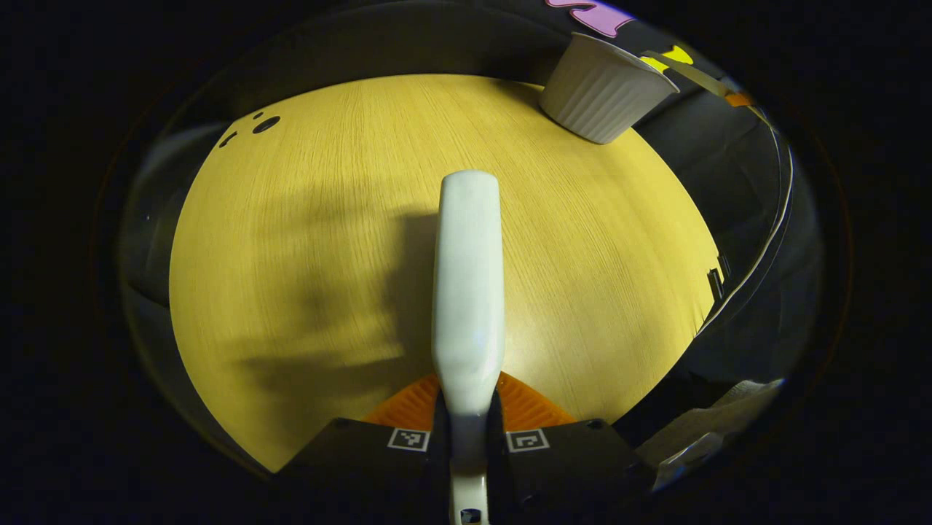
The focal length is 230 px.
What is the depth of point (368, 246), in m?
0.189
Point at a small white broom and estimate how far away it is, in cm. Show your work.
Position in the image: (469, 277)
Edges: (432, 347), (504, 347)
Span in pixels = 504 - 432 = 72 px
Physical span ~ 3.4 cm
Depth = focal length * physical span / span in pixels = 230 * 3.4 / 72 = 10.9 cm
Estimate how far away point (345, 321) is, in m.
0.168
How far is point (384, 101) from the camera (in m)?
0.248
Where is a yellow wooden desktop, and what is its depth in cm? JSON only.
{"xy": [291, 219], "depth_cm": 17.6}
